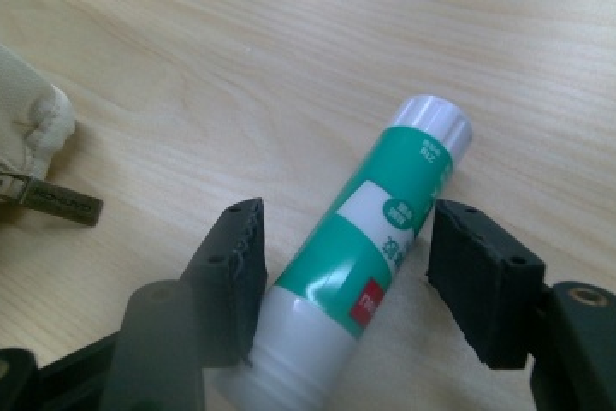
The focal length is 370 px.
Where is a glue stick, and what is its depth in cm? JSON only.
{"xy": [322, 298], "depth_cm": 7.7}
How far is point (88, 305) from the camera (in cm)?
11.1
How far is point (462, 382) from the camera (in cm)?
10.1
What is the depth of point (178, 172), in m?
0.132
